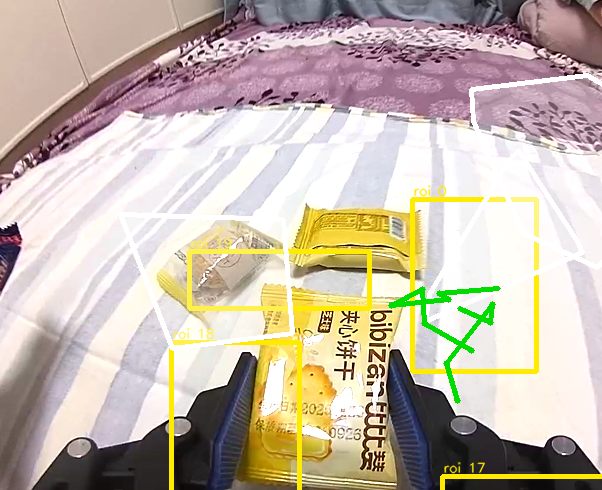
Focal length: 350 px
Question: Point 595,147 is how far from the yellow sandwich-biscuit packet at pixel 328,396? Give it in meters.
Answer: roughly 0.609 m

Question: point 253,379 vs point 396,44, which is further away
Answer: Point 396,44 is deeper.

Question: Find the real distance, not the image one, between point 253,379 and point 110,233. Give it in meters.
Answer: Estimated: 0.228 m.

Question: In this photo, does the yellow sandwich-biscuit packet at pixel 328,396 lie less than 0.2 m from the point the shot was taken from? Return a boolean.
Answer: True

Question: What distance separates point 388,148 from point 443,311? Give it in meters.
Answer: Best guess: 0.195 m.

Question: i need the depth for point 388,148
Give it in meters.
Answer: Roughly 0.314 m.

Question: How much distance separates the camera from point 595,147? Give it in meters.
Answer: It's 0.406 m away.

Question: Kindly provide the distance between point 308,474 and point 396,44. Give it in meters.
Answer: Looks like 0.969 m.

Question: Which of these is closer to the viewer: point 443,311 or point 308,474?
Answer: Point 308,474 sits closer.

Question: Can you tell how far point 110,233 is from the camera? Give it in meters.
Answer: The depth is 0.271 m.

